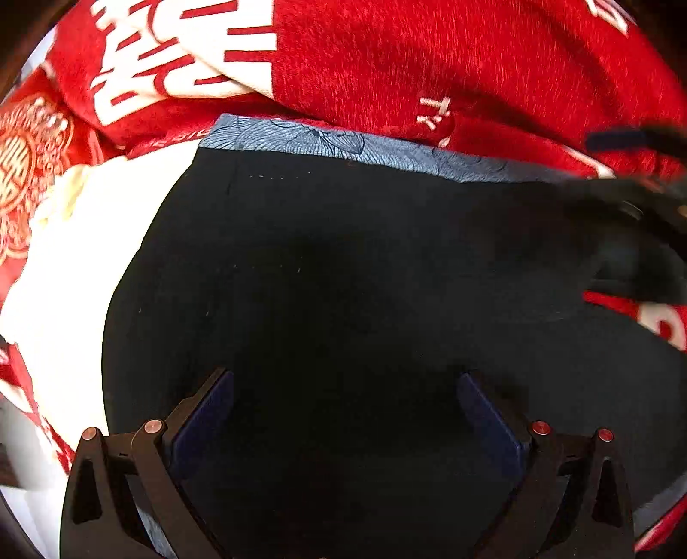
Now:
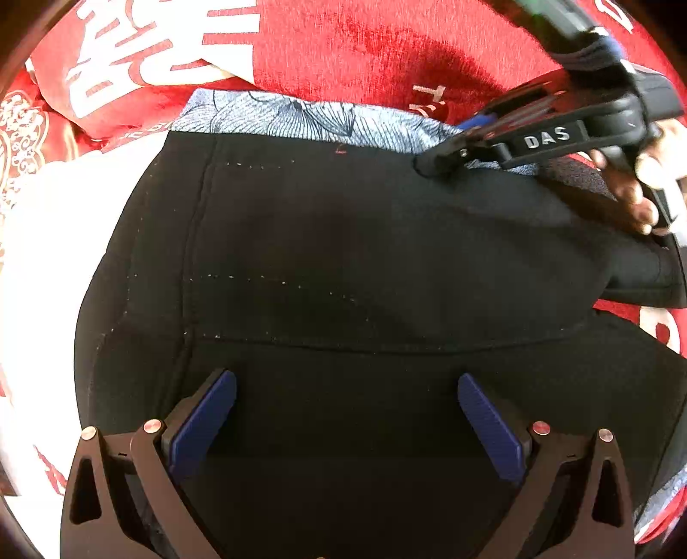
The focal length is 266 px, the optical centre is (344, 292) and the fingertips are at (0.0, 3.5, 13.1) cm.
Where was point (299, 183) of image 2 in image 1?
[313, 191]
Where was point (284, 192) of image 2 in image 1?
[300, 198]
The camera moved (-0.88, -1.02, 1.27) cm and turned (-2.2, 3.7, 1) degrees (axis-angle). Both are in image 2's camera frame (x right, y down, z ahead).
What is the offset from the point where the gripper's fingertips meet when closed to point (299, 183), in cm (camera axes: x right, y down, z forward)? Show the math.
In image 1: (313, 191)
Lens distortion: small
Without the rotation = (313, 191) rotated by (2.2, -3.7, -1) degrees = (293, 179)
Parallax in x = 293 - 299 = -6 px, too small to triangulate
Estimated depth ≈ 14.0 cm
Right of the camera ≈ -2.6 cm
Down from the camera ≈ -6.1 cm
From the fingertips = (right, down, depth) - fingertips = (-2.6, -6.1, 14.0) - (0.0, 3.5, 13.1) = (-2.6, -9.6, 0.9) cm
If I closed now, would that point be between the fingertips? no
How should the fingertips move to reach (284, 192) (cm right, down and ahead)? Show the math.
In image 1: (300, 198)
Lens distortion: small
Without the rotation = (300, 198) rotated by (2.2, -3.7, -1) degrees = (280, 186)
Parallax in y = 186 - 192 = -6 px, too small to triangulate
Estimated depth ≈ 13.7 cm
Right of the camera ≈ -3.3 cm
Down from the camera ≈ -5.5 cm
From the fingertips = (right, down, depth) - fingertips = (-3.3, -5.5, 13.7) - (0.0, 3.5, 13.1) = (-3.3, -9.0, 0.6) cm
If I closed now, would that point be between the fingertips? no
